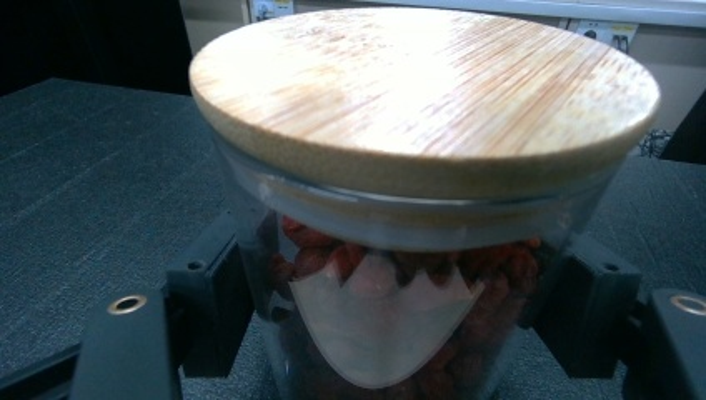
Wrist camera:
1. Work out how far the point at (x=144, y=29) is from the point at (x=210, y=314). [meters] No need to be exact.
1.47m
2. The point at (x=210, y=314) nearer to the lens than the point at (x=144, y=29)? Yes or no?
Yes
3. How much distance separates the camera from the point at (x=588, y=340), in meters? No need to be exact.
0.07m
